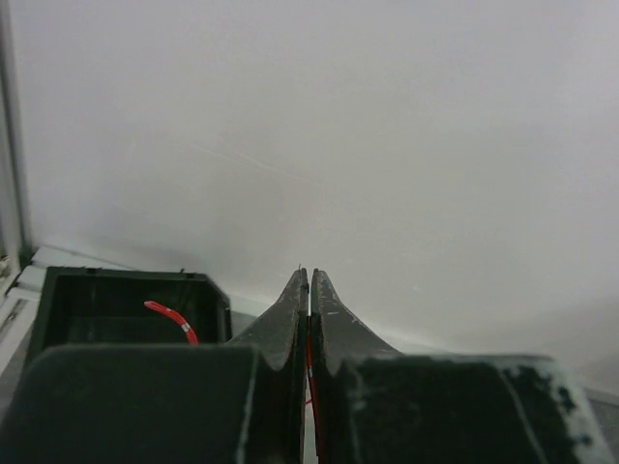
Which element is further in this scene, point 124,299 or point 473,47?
point 124,299

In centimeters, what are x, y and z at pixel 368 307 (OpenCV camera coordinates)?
(7.3, 10.3, 52.2)

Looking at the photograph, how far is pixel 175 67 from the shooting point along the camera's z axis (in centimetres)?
29.5

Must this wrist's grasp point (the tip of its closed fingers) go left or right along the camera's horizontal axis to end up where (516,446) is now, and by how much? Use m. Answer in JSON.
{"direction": "right", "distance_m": 0.018}

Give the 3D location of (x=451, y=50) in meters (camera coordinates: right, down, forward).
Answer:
(0.103, -0.139, 0.286)

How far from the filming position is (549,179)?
1.213 feet

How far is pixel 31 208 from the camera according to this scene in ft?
1.305

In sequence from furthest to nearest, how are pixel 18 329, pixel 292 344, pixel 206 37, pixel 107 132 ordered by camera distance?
pixel 18 329, pixel 107 132, pixel 206 37, pixel 292 344

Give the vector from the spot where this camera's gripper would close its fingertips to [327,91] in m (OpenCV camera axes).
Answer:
(0.012, -0.135, 0.160)

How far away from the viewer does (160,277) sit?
381mm

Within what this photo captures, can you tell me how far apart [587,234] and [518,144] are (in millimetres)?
168

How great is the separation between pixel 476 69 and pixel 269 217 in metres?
0.236

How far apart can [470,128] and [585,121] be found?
0.325ft

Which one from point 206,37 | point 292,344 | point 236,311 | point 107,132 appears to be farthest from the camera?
point 236,311

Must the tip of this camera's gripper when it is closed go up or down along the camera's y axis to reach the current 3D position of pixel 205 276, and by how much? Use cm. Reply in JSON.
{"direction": "down", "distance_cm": 2.8}

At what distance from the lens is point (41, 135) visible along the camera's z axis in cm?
33.7

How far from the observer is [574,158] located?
0.352m

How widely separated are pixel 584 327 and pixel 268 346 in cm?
64.4

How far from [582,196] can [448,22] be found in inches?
9.44

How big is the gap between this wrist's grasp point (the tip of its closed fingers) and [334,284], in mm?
341

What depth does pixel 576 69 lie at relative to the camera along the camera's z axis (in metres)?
0.295

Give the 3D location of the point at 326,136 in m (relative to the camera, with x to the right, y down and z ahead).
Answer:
(0.010, -0.086, 0.338)

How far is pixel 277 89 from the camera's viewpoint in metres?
0.308

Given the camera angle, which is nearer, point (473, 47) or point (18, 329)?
point (473, 47)

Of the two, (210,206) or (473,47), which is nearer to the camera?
(473,47)

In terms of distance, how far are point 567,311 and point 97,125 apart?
62.0cm

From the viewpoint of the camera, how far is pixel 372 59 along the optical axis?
29.1 centimetres
